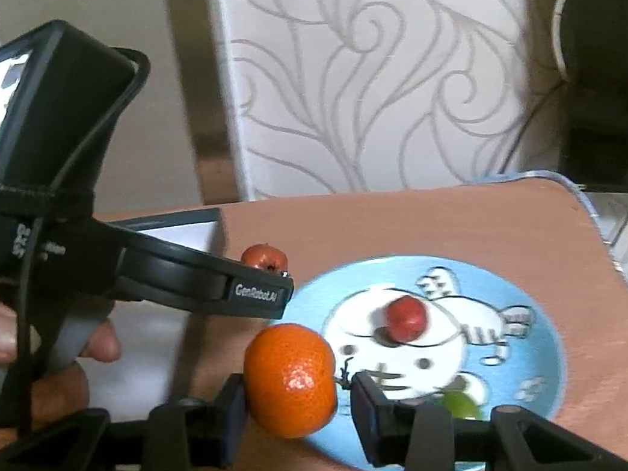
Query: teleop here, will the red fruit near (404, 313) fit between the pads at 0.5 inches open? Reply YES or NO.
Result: NO
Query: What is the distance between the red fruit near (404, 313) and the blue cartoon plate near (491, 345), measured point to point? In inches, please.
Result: 2.9 inches
